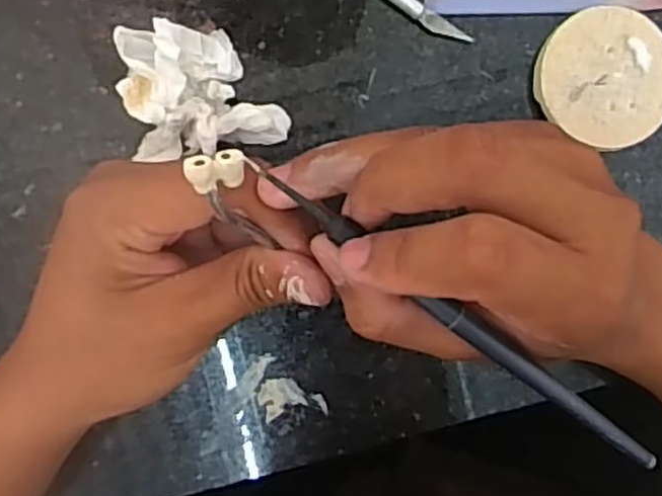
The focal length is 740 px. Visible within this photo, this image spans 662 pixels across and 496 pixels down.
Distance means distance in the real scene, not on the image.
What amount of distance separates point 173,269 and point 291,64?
5.93 inches

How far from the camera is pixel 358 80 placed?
1.187 ft

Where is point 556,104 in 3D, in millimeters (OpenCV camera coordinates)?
(108, -69, 352)

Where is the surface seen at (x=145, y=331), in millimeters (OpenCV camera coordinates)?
(-59, 27, 243)

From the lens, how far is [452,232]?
17.9cm

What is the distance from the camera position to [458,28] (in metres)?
0.361

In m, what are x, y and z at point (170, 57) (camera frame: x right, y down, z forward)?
(-0.069, -0.083, 0.333)

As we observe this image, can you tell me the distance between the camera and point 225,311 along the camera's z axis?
9.65 inches

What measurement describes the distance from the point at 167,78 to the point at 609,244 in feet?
0.718

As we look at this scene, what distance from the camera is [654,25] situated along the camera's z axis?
1.157 feet

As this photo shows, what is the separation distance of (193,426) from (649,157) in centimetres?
26.2

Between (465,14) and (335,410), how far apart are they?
20.3 cm

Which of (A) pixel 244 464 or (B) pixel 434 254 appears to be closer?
(B) pixel 434 254

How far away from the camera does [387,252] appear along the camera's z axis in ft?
0.644

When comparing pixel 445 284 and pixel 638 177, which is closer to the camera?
pixel 445 284

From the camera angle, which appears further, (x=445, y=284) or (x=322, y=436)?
(x=322, y=436)

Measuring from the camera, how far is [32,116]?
358mm

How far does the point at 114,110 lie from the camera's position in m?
0.358

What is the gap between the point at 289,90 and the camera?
0.360 m

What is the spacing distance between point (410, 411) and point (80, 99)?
0.215 meters

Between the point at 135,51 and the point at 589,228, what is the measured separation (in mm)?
231
